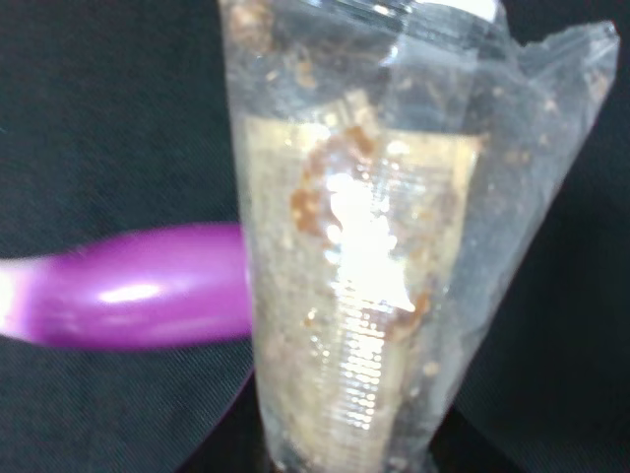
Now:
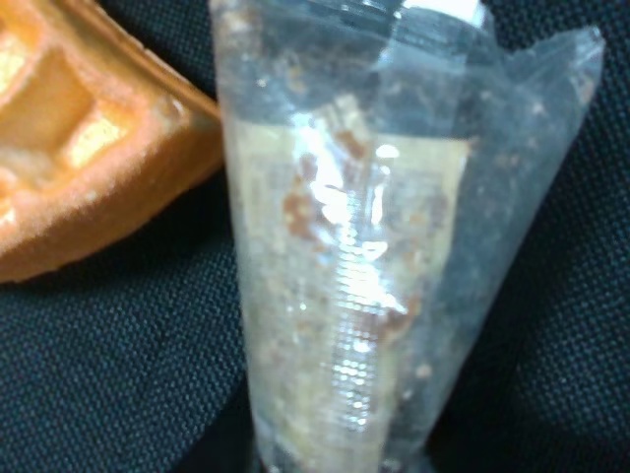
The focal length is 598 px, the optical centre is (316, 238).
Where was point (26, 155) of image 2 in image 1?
out of view
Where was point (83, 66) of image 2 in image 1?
out of view
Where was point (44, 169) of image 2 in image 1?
out of view
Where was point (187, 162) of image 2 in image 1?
out of view
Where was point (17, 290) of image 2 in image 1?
out of view
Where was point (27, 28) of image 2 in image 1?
out of view
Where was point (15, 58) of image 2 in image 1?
out of view
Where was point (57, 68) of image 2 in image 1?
out of view
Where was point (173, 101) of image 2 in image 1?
out of view
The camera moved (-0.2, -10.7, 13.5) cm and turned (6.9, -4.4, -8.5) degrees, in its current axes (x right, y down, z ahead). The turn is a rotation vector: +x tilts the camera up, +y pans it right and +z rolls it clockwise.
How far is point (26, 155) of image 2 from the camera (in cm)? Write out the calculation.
In image 1: out of view, so can't triangulate
Estimated depth ≈ 10.7 cm
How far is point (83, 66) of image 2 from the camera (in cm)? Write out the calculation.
In image 1: out of view, so can't triangulate
Estimated depth ≈ 10.2 cm
